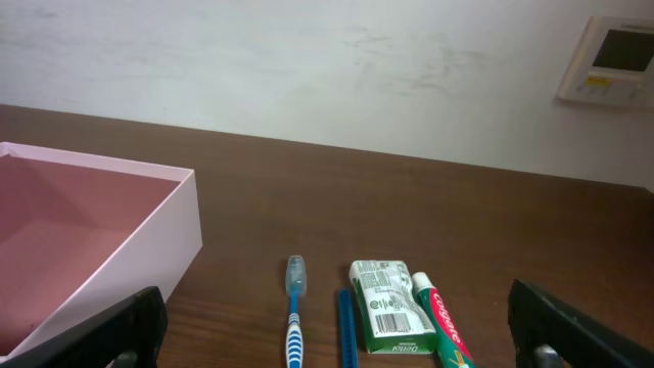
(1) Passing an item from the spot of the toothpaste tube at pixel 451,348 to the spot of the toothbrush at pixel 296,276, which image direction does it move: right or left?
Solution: left
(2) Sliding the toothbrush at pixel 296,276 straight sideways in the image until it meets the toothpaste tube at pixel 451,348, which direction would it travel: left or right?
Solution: right
